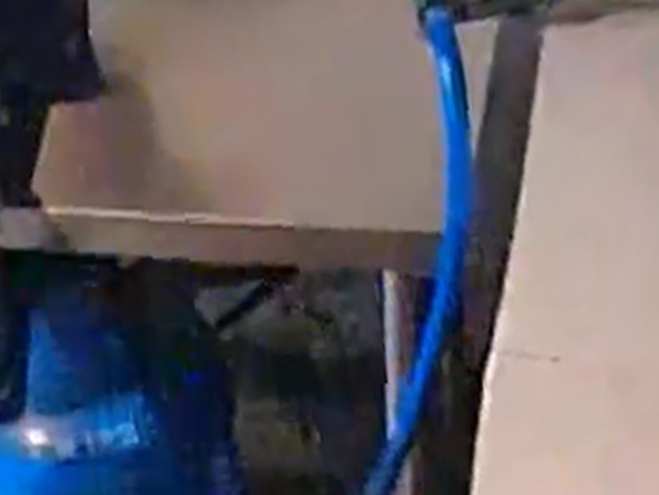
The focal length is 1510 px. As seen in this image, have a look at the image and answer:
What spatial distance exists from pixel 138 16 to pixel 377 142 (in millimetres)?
295

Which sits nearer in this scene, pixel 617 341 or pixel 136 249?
pixel 617 341

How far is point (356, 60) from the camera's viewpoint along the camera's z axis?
5.165ft

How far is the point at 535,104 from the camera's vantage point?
110.1 centimetres

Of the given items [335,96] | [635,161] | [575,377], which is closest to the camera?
[575,377]

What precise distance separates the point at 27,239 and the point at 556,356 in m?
0.493

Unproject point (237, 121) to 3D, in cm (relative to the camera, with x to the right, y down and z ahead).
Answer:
(-10.1, -13.8, 164.8)

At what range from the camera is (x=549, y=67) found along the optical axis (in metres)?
1.101

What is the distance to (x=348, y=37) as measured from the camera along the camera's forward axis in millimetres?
1551

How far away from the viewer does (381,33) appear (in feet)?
5.087

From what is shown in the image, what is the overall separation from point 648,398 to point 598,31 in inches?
13.71

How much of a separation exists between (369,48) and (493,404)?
30.22 inches

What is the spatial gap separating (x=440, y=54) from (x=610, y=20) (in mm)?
122

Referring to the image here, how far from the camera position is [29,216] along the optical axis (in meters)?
1.154

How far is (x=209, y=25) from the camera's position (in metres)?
1.561

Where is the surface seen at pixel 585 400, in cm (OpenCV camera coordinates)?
(14.2, 8.5, 84.8)

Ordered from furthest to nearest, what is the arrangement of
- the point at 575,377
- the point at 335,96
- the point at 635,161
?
the point at 335,96 > the point at 635,161 > the point at 575,377

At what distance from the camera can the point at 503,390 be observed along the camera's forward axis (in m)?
0.857

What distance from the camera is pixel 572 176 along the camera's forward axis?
1.092 meters

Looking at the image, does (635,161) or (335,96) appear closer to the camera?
(635,161)

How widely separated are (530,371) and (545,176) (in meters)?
0.269

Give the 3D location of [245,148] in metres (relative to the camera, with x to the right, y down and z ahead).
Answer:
(-0.094, -0.110, 1.673)
